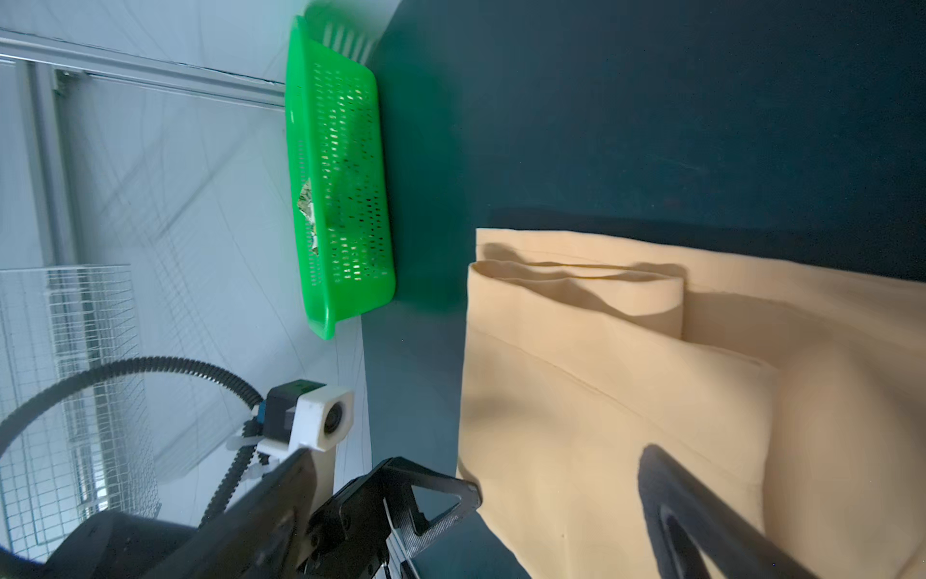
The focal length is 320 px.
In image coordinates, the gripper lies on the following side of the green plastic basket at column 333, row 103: right.
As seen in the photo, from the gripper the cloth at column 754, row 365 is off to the right.
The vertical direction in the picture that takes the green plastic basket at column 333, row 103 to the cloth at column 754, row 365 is down.
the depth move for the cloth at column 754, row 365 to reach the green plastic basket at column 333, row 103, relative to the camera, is farther
